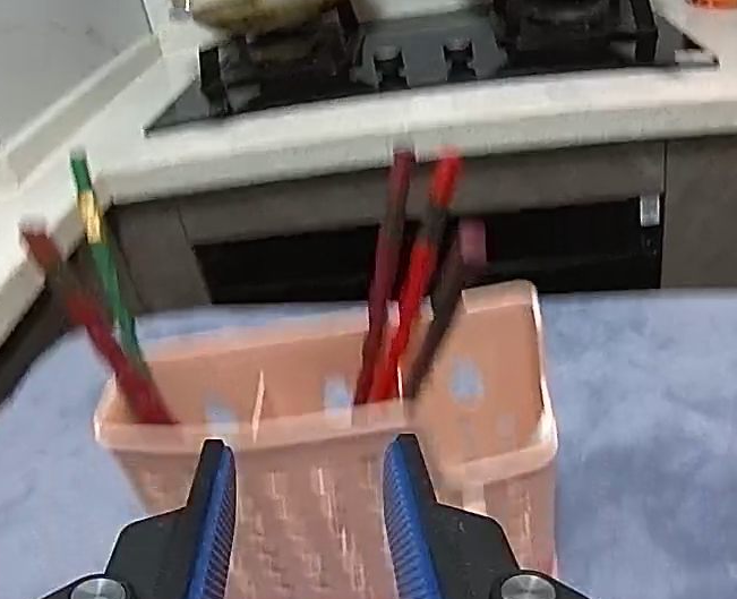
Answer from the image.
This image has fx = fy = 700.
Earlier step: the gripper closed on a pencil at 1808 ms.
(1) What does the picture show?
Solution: A gripper with blue-lined fingers faces a pink plastic holder with pencil-like sticks in it, on a blue-grey surface in front of a kitchen counter with a stove.
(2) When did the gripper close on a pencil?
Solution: At 1808 ms.
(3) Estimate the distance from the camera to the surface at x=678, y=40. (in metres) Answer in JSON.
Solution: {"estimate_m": 0.849}
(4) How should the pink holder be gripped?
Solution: Gently by its rim, keeping it upright.
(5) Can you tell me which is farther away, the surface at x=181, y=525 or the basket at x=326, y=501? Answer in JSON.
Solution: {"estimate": "basket at x=326, y=501"}
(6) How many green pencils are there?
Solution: There is one green pencil.
